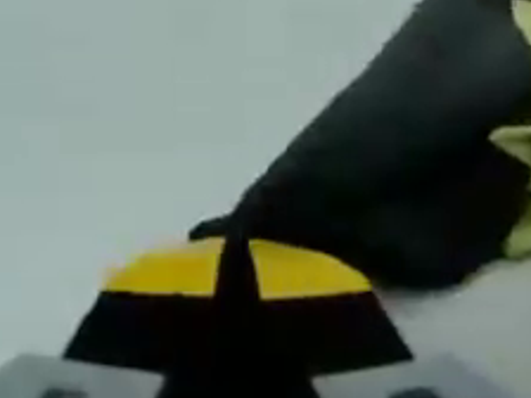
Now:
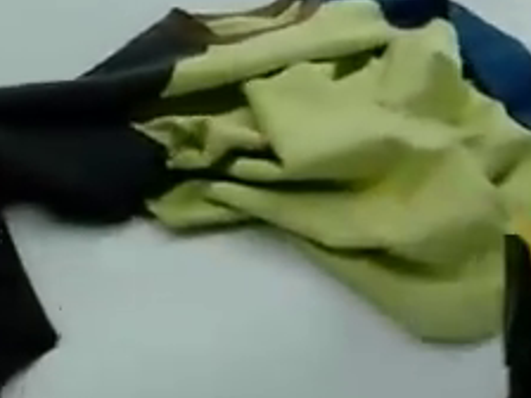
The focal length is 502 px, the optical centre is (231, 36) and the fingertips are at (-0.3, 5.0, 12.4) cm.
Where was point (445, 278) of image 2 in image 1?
out of view
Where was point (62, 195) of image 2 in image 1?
[442, 220]
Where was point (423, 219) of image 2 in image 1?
out of view
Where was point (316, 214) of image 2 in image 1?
out of view
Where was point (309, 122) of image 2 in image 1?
out of view
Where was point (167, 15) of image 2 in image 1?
out of view
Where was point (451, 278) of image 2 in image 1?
out of view
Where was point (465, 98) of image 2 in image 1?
out of view
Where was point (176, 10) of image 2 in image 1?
out of view
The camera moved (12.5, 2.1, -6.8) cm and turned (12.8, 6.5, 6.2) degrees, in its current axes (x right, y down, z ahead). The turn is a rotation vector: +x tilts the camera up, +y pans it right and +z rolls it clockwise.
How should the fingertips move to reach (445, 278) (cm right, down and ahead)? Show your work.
Match in image 1: out of view, so can't triangulate
Depth ~ 18.9 cm
Right of the camera ~ 9.5 cm
Down from the camera ~ 10.7 cm
Offset = (right, down, depth) - fingertips = (9.5, 10.7, 18.9) - (-0.3, 5.0, 12.4) = (9.8, 5.7, 6.5) cm
Would closing now pinch that exact spot? no
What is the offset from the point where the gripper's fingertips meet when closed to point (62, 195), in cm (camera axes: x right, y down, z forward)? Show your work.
Match in image 1: (442, 220)
Lens distortion: too large to triangulate
Depth ~ 20.7 cm
Right of the camera ~ -7.5 cm
Down from the camera ~ 7.1 cm
Offset = (right, down, depth) - fingertips = (-7.5, 7.1, 20.7) - (-0.3, 5.0, 12.4) = (-7.2, 2.1, 8.3) cm
Would closing now pinch that exact spot? no
